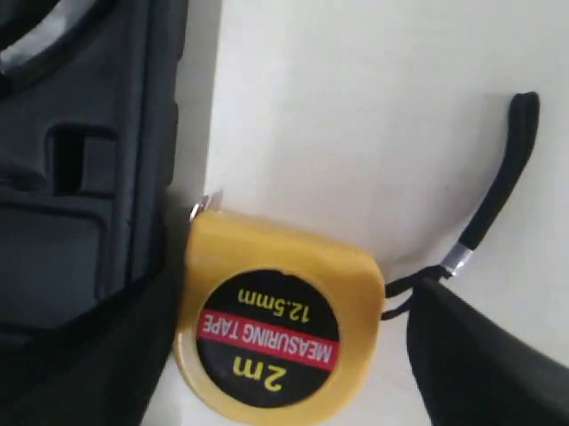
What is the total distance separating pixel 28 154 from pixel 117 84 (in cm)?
2.9

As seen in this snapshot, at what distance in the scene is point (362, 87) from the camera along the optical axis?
0.425 feet

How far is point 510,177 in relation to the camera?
129mm

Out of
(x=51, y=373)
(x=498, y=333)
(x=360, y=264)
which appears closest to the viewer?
(x=51, y=373)

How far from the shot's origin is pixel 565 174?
0.131 metres

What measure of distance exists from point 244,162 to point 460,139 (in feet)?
0.211

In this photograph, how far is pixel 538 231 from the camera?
0.437ft

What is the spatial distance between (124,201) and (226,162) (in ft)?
0.127

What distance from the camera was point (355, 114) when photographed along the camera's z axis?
130mm

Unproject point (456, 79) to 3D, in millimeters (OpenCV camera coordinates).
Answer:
(50, -34, 128)

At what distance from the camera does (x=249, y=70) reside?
13.0 centimetres

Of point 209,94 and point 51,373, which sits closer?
point 51,373

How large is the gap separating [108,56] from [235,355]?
0.272ft

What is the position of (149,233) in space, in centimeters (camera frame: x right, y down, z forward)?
(-3.2, 0.9, 10.6)

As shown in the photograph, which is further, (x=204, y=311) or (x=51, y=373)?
(x=204, y=311)

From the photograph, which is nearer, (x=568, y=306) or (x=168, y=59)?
(x=168, y=59)

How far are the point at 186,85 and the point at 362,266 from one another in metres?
0.073

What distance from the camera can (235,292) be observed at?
0.394 ft

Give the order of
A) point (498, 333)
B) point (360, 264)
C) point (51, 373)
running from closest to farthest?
1. point (51, 373)
2. point (498, 333)
3. point (360, 264)

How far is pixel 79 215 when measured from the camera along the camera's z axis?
13.2cm

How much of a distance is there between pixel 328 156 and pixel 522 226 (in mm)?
62

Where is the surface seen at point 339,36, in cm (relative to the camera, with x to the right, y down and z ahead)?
(1.6, -4.6, 12.8)

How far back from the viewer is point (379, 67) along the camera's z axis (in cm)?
12.9
